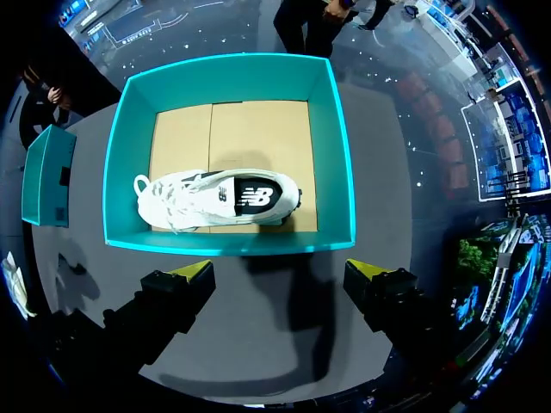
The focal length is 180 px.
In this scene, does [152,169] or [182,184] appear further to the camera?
[152,169]

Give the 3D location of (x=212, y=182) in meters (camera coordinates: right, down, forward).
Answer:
(-0.092, -0.021, 0.239)

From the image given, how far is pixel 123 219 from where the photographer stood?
23.0cm

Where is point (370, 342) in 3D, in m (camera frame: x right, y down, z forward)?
(0.261, 0.415, 0.350)

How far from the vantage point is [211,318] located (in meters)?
0.32

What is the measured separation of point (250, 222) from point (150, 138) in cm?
30.6

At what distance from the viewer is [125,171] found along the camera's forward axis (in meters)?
0.24

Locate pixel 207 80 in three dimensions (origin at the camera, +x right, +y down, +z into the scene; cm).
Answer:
(-13.2, -21.8, 26.8)

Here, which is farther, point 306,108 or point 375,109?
point 375,109

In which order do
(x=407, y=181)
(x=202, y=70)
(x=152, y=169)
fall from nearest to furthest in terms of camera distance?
(x=202, y=70), (x=152, y=169), (x=407, y=181)

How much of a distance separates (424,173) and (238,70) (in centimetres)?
54.8

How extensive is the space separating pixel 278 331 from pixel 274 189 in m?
0.31

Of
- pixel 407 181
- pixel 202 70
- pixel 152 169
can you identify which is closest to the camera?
pixel 202 70

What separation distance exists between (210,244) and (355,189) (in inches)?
12.21

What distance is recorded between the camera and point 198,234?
12.09 inches

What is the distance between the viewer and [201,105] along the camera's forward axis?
342 millimetres

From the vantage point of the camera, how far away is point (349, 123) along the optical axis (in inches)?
15.36

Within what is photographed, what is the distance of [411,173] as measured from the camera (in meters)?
0.41

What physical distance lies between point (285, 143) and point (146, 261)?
1.307 ft

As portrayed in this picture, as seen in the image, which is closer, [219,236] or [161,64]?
[219,236]

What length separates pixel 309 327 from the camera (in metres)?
0.34

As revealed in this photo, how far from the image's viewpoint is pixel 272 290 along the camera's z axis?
33.7cm

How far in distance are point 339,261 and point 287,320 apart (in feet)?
0.57
